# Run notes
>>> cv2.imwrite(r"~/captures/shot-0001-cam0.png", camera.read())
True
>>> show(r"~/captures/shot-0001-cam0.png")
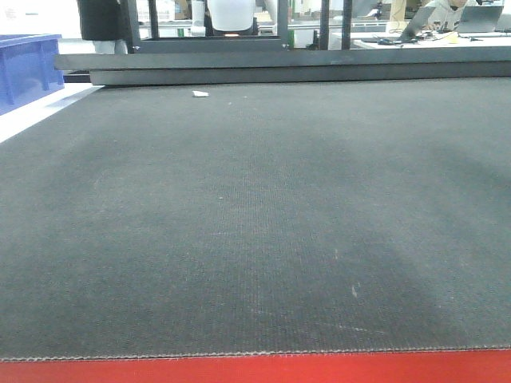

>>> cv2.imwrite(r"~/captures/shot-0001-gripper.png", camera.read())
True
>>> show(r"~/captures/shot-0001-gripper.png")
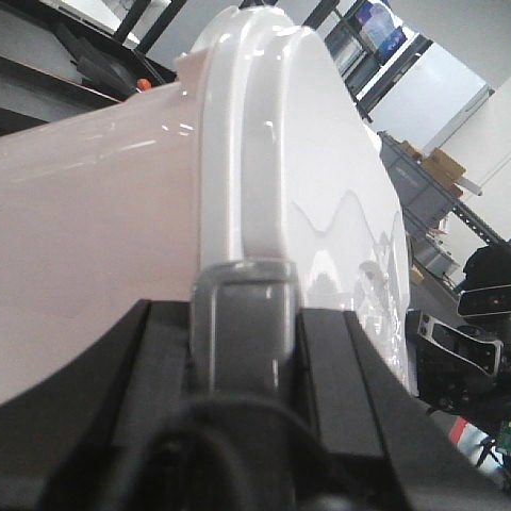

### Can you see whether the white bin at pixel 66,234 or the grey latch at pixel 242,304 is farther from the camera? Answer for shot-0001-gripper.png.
My answer is the white bin.

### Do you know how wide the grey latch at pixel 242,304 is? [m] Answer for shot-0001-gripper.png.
0.019 m or so.

